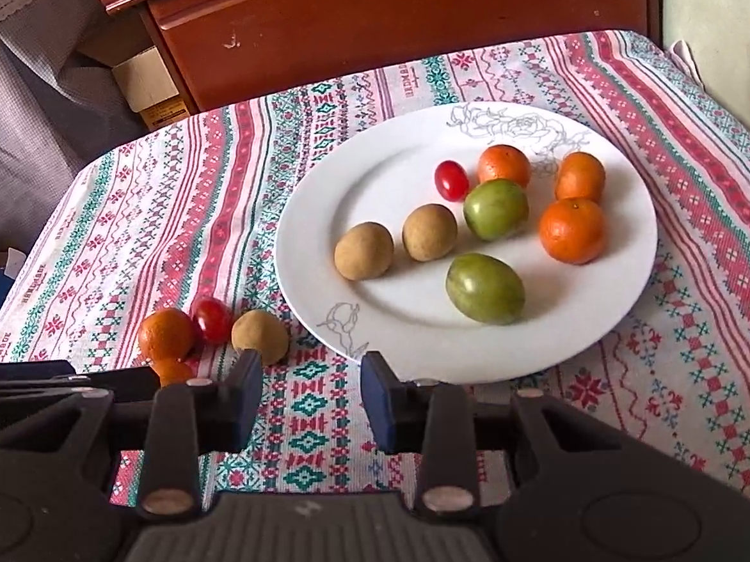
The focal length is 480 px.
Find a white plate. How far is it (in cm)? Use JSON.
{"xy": [379, 176], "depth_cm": 29.2}
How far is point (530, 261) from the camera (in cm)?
21.2
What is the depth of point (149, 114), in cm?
60.2
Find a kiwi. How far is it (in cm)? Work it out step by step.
Position in the image: (365, 250)
Edges: (334, 257), (393, 245)
Span in pixels = √((393 - 334)² + (257 - 245)²) = 60 px
Real span ≈ 3.0 cm
Depth = focal length × real span / span in pixels = 480 × 3.0 / 60 = 24.0 cm
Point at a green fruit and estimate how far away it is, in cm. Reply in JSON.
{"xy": [482, 285], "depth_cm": 18.6}
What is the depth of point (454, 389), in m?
0.09
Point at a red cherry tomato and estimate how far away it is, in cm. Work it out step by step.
Position in the image: (212, 317)
Edges: (207, 342), (216, 299)
Span in pixels = √((216 - 207)² + (342 - 299)²) = 44 px
Real span ≈ 2.3 cm
Depth = focal length × real span / span in pixels = 480 × 2.3 / 44 = 25.1 cm
